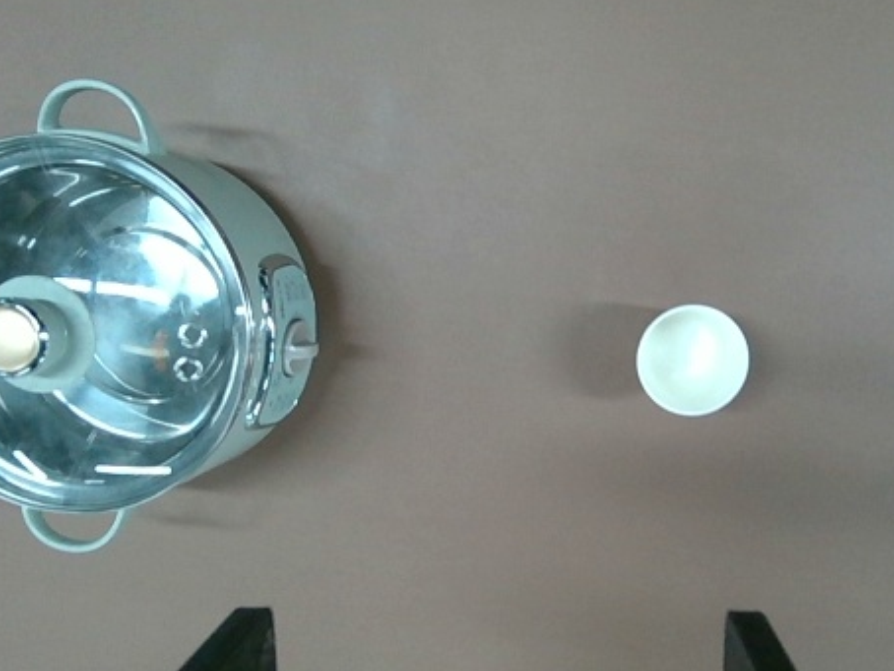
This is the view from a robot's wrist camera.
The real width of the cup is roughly 7.7 cm.
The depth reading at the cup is 54.7 cm.
